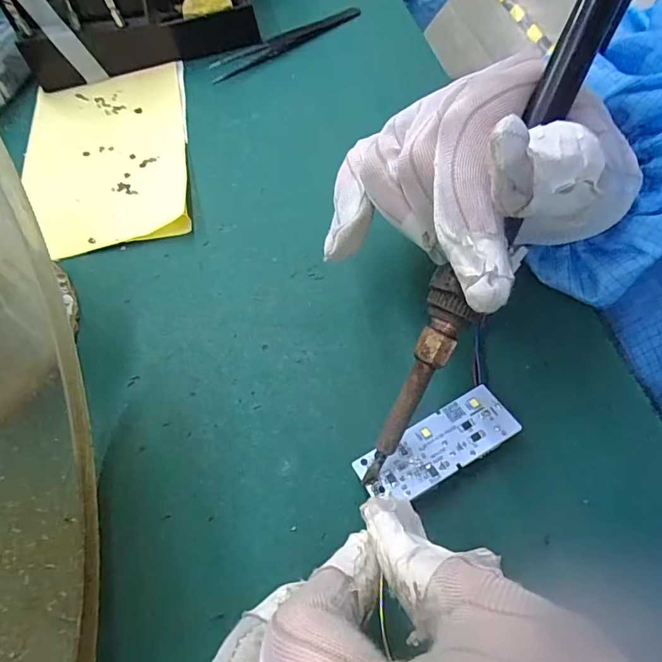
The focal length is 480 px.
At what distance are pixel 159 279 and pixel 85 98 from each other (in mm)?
184

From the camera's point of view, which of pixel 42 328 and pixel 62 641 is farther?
pixel 42 328

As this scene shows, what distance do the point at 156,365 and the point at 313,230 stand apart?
0.352 ft

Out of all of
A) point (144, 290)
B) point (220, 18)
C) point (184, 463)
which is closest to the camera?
point (184, 463)

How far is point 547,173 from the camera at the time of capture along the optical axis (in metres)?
0.14

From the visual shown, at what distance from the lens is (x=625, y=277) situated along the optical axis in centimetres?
21.0

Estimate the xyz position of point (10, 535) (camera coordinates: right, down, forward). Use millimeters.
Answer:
(-108, 69, 161)

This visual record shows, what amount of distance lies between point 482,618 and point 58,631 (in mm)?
131

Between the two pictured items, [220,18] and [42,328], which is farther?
[220,18]

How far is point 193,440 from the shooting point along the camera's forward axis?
207 millimetres

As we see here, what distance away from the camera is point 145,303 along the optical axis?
0.25 metres

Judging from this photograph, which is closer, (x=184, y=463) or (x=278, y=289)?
(x=184, y=463)

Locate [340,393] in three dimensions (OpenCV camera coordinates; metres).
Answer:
(0.004, 0.028, 0.213)

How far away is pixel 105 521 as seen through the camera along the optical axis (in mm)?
192

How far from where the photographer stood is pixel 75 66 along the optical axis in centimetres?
34.0

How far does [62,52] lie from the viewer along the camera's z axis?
1.088 feet

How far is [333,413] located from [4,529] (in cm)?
12.5

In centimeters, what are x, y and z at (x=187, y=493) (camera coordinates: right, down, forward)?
(-5.9, 6.7, 19.6)

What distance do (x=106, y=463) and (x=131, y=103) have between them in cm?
25.4

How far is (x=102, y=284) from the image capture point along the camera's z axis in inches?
9.98

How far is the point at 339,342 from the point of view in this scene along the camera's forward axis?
0.23 metres

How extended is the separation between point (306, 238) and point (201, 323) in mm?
73

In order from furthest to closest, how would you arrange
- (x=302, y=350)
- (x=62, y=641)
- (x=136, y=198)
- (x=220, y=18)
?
(x=220, y=18) > (x=136, y=198) > (x=302, y=350) > (x=62, y=641)
